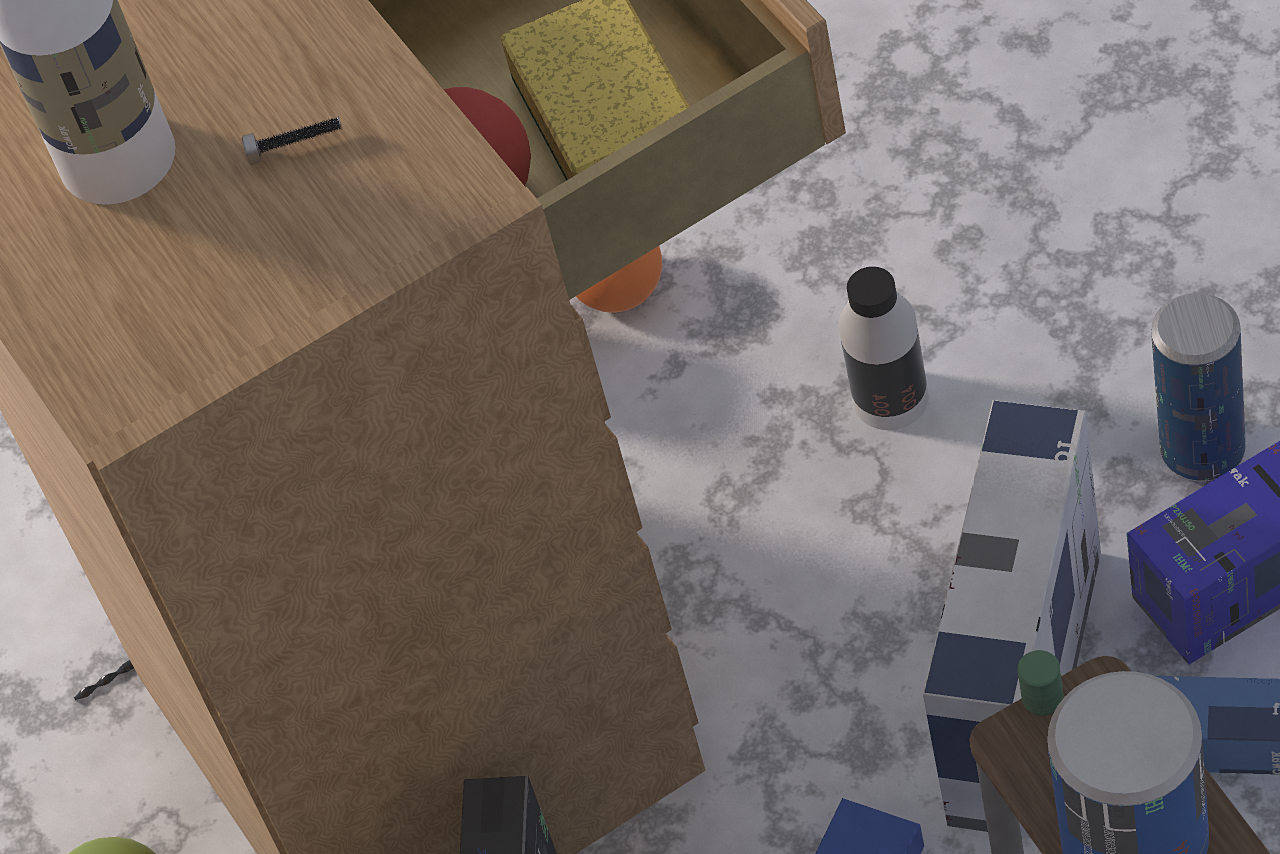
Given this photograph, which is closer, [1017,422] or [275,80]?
[275,80]

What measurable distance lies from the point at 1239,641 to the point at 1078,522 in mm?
138

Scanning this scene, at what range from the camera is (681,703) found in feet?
7.213

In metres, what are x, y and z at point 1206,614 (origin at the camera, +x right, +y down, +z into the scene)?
(0.338, 0.112, 2.222)

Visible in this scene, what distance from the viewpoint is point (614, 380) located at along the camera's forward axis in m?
2.445

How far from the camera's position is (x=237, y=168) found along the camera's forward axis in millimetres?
1857

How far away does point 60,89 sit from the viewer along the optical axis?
178.4 centimetres

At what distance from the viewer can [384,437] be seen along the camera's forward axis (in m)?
1.868

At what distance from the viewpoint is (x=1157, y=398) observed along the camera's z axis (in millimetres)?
2287

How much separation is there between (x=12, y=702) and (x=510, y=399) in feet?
1.993

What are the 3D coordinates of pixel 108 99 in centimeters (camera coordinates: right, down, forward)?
(-25.7, -15.8, 179.9)

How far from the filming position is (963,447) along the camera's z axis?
2.372 m

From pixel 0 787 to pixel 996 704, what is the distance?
0.658 metres

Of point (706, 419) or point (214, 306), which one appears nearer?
point (214, 306)

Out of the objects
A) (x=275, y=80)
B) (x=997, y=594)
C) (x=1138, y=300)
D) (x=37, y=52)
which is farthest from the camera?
(x=1138, y=300)

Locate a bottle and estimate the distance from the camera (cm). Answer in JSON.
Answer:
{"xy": [882, 351], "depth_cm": 231.9}

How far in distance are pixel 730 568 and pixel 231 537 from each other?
55.9 cm

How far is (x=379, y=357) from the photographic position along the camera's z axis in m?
1.822
